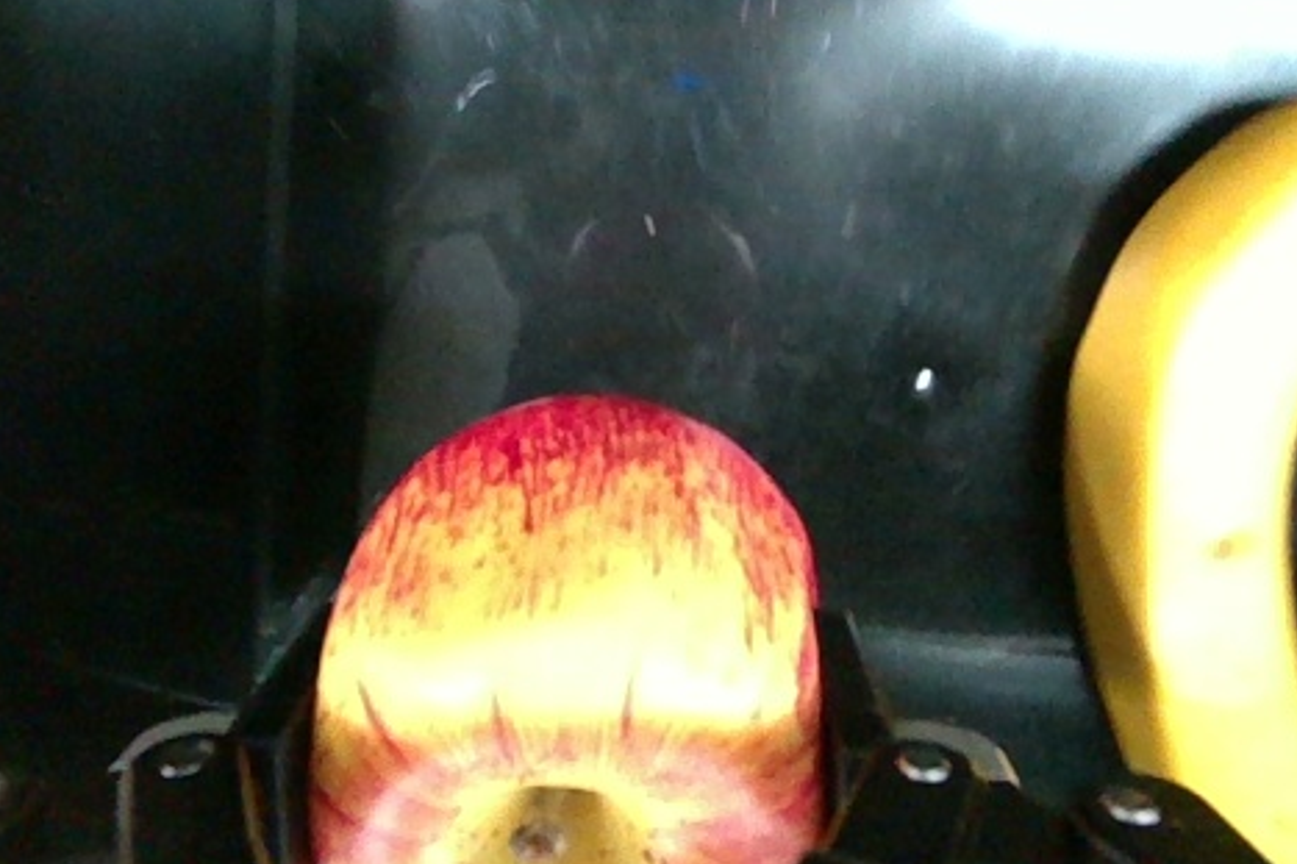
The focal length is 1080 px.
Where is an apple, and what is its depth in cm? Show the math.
Pixel: (570, 682)
Endpoints: (320, 668), (817, 668)
Apparent span = 817 − 320 = 497 px
Actual span ≈ 5.9 cm
Depth = focal length × actual span / apparent span = 1080 × 5.9 / 497 = 12.8 cm
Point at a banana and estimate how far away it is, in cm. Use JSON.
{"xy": [1231, 298], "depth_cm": 19.6}
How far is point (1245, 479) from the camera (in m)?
0.201
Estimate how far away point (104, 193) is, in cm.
18.1
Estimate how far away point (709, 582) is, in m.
0.125
